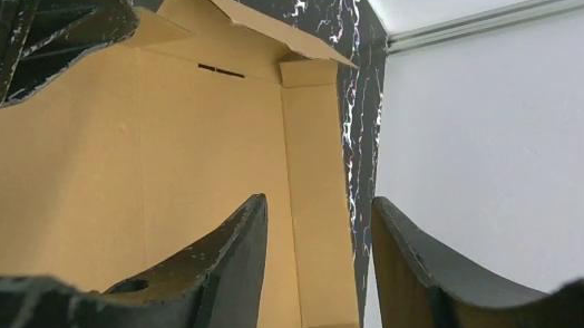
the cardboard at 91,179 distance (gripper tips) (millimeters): 193
